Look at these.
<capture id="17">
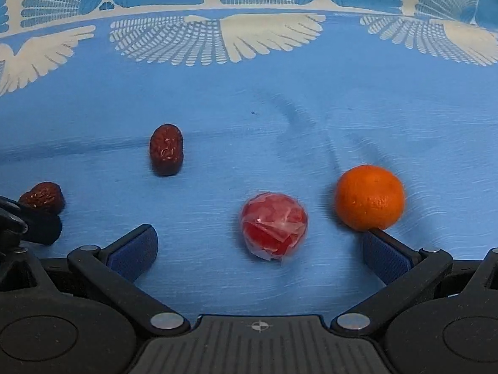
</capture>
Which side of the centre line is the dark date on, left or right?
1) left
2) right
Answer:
1
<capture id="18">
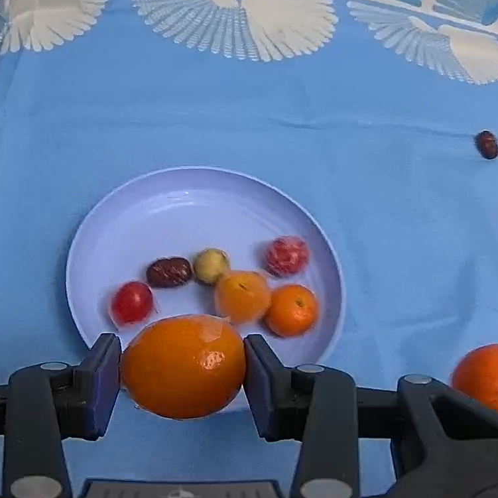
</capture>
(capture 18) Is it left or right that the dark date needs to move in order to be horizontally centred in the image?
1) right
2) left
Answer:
1
